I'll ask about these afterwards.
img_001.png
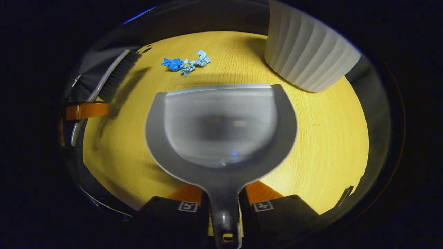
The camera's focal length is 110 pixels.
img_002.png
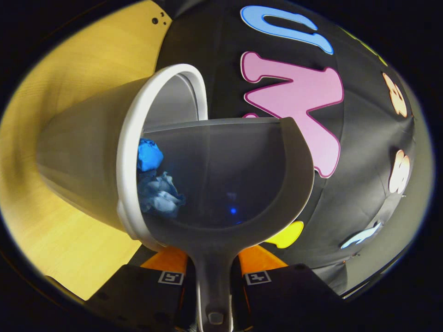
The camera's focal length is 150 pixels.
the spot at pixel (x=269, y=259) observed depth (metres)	0.082
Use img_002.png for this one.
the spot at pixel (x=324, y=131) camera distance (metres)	0.333
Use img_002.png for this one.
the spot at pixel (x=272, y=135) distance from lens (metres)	0.162
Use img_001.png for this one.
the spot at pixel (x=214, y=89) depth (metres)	0.160
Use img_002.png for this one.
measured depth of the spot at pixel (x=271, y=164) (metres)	0.155
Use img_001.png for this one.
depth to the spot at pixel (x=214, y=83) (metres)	0.179
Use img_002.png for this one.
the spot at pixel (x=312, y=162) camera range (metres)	0.127
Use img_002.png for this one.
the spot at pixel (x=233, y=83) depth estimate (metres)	0.364
